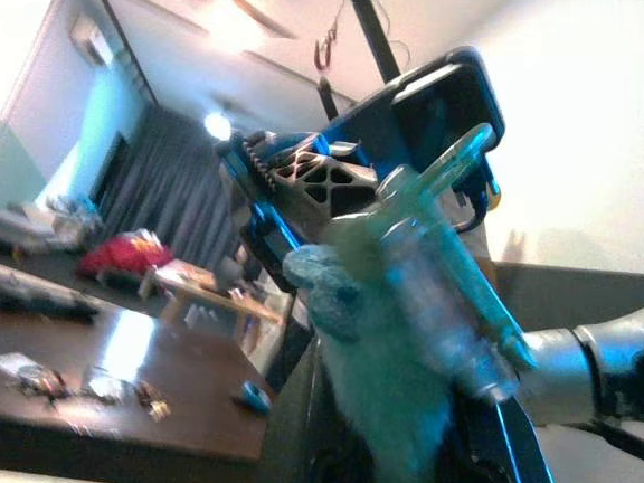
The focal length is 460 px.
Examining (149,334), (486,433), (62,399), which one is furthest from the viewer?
(149,334)

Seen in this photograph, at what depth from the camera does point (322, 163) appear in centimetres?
12.9

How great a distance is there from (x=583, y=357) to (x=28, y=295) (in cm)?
84.9

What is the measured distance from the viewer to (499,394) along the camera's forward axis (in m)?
0.07

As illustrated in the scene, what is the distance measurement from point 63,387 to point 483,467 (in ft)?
2.06

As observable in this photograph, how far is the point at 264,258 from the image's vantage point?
134mm

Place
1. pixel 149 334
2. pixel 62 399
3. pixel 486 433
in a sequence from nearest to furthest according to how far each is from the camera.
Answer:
pixel 486 433, pixel 62 399, pixel 149 334

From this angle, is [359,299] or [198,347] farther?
[198,347]

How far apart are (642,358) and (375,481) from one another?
0.955ft

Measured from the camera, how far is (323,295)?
72 mm

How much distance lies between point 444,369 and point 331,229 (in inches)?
1.10

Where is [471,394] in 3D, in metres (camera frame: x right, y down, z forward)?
(0.022, 0.023, 0.068)

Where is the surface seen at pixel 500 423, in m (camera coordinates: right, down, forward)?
(0.026, 0.026, 0.066)

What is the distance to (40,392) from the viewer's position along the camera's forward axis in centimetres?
52.9

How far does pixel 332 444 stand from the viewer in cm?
6.6

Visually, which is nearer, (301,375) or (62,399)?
(301,375)

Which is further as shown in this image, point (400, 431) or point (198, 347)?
point (198, 347)

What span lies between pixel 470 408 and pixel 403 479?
14 millimetres

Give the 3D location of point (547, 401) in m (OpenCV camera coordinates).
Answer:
(0.138, 0.099, 0.282)

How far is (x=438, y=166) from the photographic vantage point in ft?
0.28

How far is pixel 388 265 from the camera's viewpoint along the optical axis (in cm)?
7.1

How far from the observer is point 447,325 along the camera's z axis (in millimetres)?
68

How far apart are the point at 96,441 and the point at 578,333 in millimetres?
503
